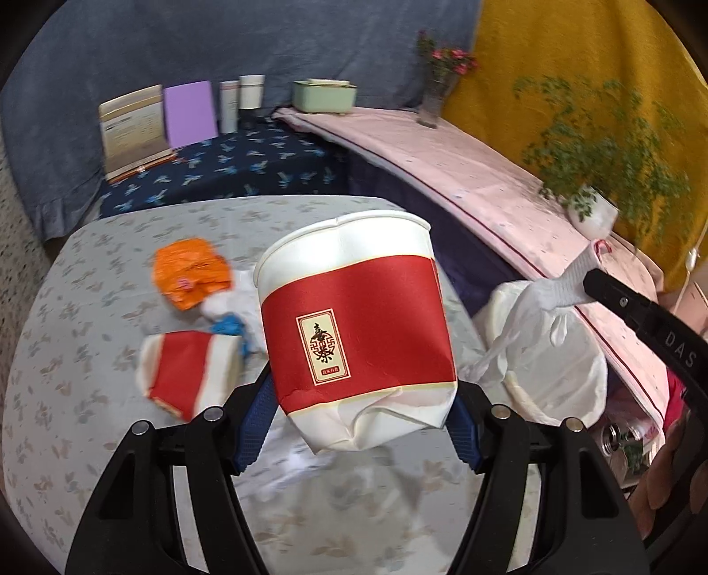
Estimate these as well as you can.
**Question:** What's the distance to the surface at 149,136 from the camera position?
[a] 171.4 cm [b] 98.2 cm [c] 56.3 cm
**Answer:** [c] 56.3 cm

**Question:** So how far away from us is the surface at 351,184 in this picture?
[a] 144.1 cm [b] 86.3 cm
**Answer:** [b] 86.3 cm

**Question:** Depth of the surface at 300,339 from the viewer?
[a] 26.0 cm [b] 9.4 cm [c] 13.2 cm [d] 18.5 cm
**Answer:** [b] 9.4 cm

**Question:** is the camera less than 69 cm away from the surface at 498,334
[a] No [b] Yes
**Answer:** [b] Yes

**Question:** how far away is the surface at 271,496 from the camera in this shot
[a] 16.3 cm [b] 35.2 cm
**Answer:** [a] 16.3 cm

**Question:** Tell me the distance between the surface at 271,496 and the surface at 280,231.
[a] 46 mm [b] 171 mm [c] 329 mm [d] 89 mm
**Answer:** [c] 329 mm

